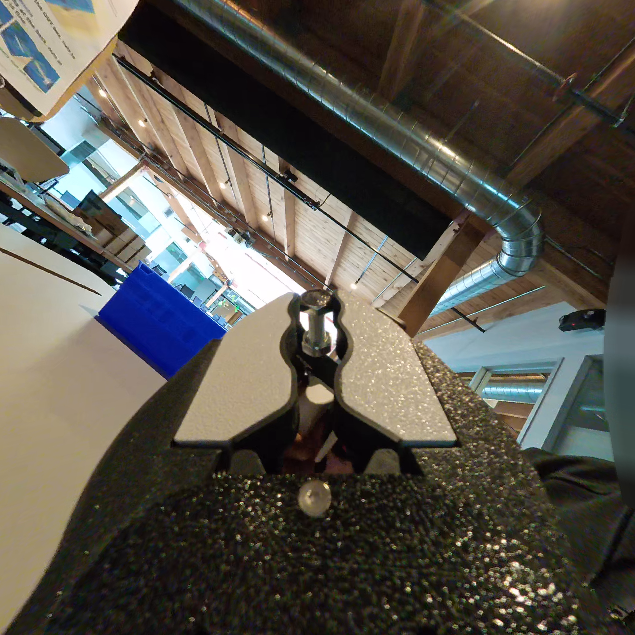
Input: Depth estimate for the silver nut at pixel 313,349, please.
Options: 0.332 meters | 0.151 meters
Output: 0.151 meters
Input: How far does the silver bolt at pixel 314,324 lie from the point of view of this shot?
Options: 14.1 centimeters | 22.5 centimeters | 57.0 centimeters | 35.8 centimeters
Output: 14.1 centimeters
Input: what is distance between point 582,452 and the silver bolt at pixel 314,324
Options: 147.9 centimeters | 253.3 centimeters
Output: 253.3 centimeters
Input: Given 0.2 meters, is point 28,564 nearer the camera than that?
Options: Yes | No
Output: Yes
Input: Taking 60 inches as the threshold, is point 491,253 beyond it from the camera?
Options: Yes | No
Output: Yes
